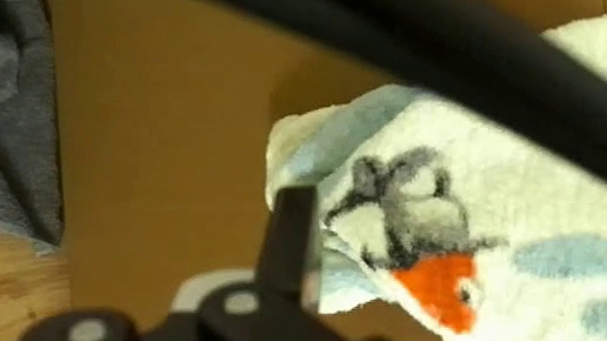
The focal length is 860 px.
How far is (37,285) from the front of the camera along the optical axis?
35.50 inches

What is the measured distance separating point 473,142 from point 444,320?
0.068 metres

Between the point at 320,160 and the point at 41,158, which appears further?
the point at 41,158

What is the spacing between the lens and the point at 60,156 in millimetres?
864

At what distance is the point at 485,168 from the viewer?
318 millimetres

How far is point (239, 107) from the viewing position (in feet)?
1.785

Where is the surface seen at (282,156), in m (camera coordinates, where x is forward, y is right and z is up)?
(0.428, -0.009, 0.007)

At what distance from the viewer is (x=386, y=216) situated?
1.081 feet

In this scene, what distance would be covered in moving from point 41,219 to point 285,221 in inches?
30.17

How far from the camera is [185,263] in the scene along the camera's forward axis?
2.067ft

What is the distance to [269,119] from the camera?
509 millimetres

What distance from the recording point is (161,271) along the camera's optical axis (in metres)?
0.665

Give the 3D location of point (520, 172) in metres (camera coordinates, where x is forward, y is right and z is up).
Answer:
(0.313, 0.080, -0.001)

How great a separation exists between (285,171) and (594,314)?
0.555 ft

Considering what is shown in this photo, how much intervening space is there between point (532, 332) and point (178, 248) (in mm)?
378

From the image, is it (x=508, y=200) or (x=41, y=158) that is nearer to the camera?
(x=508, y=200)

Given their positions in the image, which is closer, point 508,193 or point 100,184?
point 508,193
